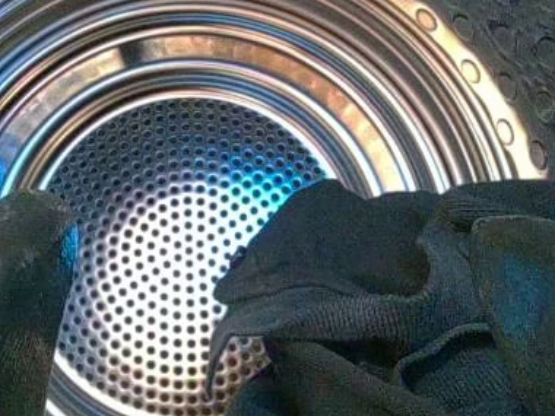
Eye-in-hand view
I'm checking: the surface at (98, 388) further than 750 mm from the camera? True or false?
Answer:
False.
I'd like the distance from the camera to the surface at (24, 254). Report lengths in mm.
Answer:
I'd estimate 70 mm.
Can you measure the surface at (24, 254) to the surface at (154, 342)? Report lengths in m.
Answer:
They're about 0.479 m apart.
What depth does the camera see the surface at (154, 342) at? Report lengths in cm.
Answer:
Maybe 52.8 cm.
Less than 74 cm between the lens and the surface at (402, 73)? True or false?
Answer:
True.
